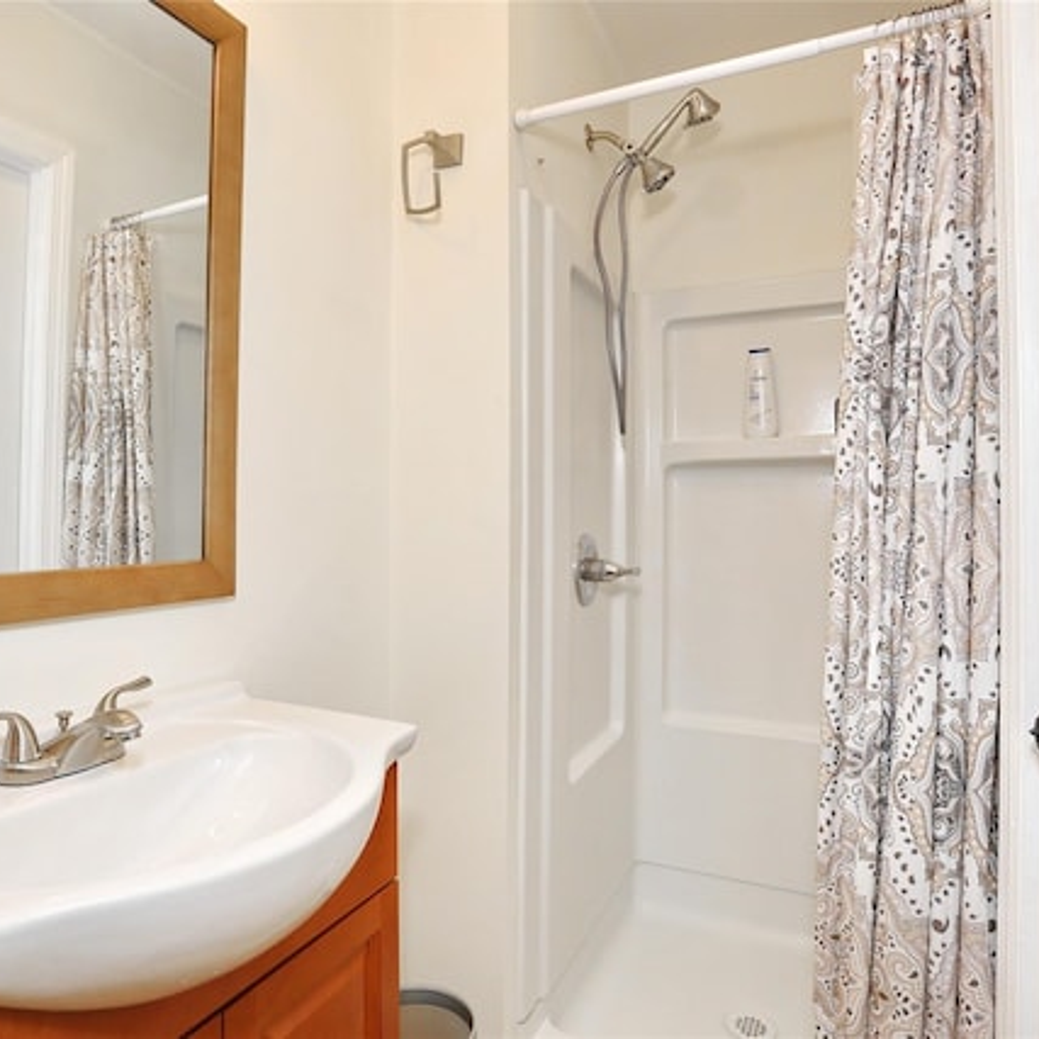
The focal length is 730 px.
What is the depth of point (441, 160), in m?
1.450
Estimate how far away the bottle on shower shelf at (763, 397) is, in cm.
203.9
